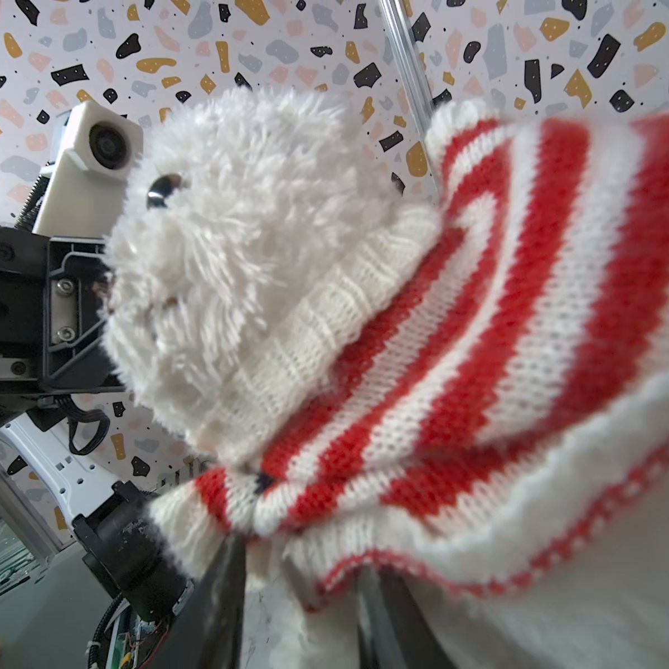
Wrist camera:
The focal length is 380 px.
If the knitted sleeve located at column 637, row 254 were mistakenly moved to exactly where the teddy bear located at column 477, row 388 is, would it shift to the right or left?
left

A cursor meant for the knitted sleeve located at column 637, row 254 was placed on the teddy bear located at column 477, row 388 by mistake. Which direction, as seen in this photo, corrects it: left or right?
right

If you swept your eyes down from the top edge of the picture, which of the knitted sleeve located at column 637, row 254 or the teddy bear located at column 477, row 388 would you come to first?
the knitted sleeve

